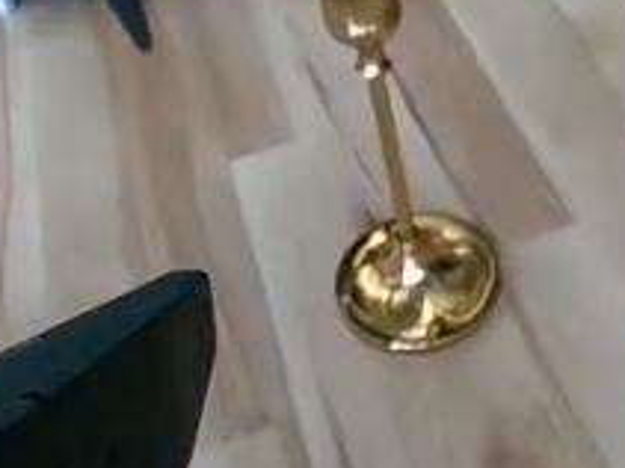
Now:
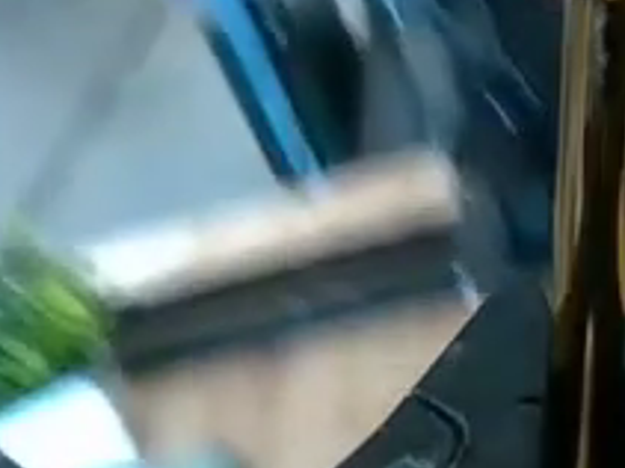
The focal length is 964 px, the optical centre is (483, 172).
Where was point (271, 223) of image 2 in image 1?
out of view
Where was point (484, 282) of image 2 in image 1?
out of view
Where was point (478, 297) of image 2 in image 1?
out of view
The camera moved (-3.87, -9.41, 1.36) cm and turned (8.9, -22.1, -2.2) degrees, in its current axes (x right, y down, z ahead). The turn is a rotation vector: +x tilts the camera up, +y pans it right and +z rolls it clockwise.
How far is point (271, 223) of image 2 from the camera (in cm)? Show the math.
Match in image 1: out of view, so can't triangulate
Estimated depth ≈ 77.5 cm
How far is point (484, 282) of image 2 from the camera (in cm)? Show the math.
Match in image 1: out of view, so can't triangulate
Estimated depth ≈ 62.4 cm
